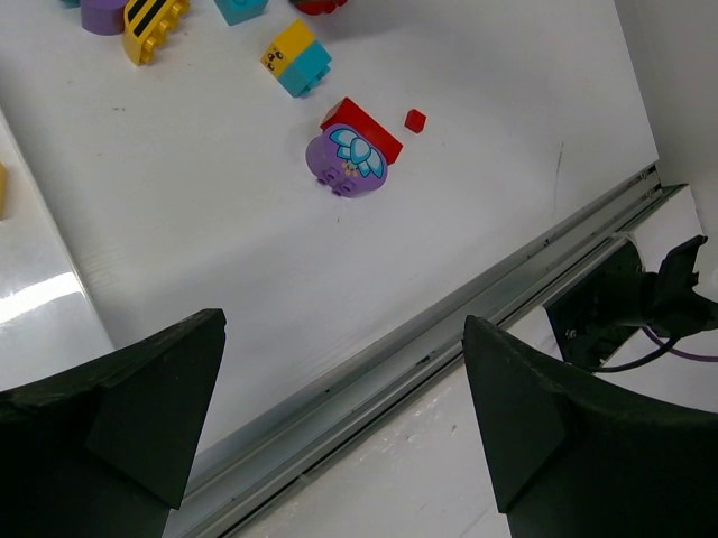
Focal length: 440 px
Prompt: If someone crossed the yellow lego at (x=293, y=42) over to the gripper's opposite side, would it move left or right as seen by the camera?
Response: right

Prompt: If the gripper closed right now aiming at the yellow lego at (x=293, y=42), on which side of the gripper, from the camera's view, would the yellow lego at (x=293, y=42) be left behind, right or left?
Response: left

